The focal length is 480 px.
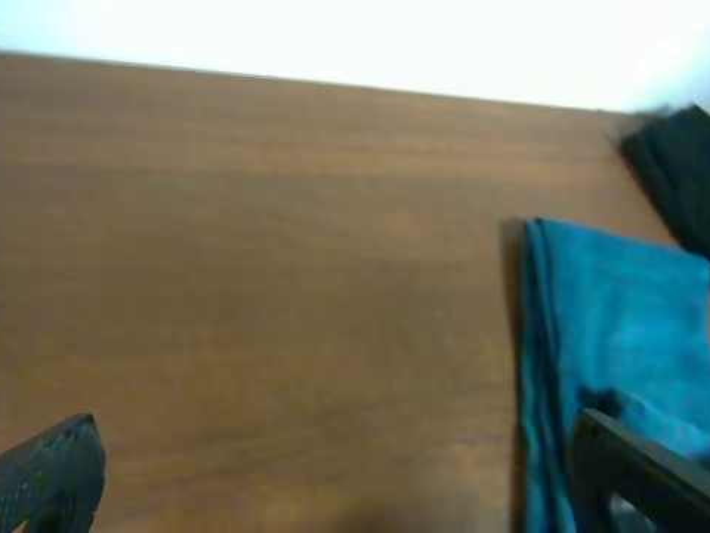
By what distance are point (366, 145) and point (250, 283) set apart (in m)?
0.22

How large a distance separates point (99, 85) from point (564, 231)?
47.4cm

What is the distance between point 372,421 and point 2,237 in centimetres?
29.7

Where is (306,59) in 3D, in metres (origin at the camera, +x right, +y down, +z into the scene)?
(-0.054, -0.228, 0.529)

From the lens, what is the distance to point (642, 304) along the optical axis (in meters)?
0.47

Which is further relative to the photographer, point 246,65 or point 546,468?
point 246,65

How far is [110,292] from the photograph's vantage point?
0.34 m

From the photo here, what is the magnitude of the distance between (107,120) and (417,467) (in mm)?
395

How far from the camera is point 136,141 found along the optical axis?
424 mm

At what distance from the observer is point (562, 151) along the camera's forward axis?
0.61m

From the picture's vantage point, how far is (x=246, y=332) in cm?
35.0

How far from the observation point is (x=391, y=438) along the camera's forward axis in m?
0.34

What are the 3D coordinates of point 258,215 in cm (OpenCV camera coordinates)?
(-8.5, -4.4, 41.6)

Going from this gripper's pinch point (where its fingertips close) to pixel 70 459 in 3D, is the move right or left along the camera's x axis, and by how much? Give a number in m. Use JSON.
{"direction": "left", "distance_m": 0.046}

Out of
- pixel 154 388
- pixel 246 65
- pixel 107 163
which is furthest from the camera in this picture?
pixel 246 65

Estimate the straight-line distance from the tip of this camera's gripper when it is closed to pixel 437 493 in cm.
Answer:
26.2

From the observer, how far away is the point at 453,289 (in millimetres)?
430

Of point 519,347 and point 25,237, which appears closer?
point 25,237

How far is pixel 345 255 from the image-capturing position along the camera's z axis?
41.8 cm

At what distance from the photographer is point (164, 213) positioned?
15.31 inches

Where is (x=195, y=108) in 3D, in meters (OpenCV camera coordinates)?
(-0.158, -0.156, 0.470)

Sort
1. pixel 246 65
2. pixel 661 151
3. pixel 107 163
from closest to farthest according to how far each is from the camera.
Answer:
pixel 107 163
pixel 246 65
pixel 661 151

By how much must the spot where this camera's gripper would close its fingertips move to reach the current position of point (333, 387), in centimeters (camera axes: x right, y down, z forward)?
(-1.1, 5.3, 24.9)

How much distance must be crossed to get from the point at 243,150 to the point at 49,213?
0.17m

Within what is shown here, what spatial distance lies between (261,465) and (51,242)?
0.735 feet

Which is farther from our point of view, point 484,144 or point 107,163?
point 484,144

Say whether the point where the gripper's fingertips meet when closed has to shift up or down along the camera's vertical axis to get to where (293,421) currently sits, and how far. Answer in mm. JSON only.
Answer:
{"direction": "down", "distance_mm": 70}
